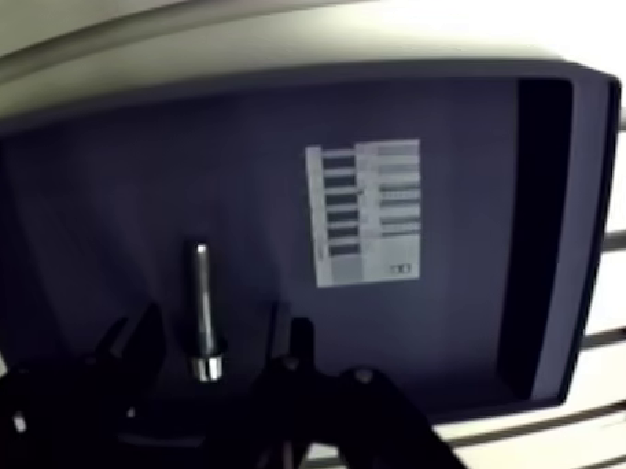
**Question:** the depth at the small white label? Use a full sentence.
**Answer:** The image puts the small white label at a depth of 16.3 centimeters.

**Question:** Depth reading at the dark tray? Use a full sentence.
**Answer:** The dark tray lies at roughly 16.2 centimeters from the camera.

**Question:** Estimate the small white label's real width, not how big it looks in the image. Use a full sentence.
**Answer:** The true width of the small white label is 3.6 centimeters.

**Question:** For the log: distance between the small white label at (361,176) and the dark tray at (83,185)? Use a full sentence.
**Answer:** Taking depth into account, the small white label at (361,176) and the dark tray at (83,185) are 9.2 centimeters apart.

